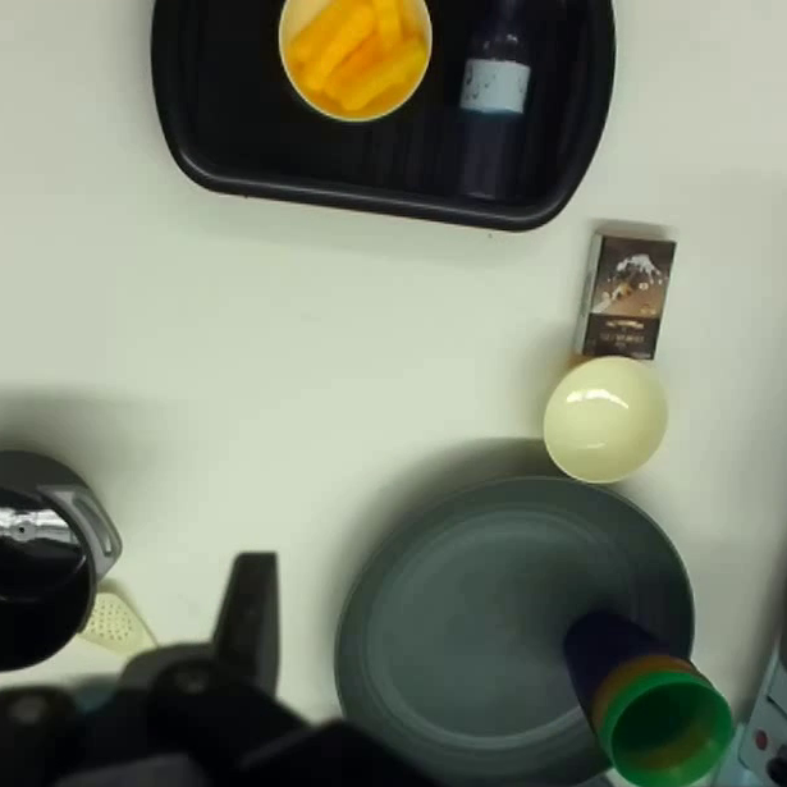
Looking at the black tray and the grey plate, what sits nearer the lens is the black tray.
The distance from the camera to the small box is 58.7 cm.
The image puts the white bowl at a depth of 51.2 cm.
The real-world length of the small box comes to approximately 8.3 cm.
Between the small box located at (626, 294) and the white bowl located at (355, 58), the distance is 21.9 cm.
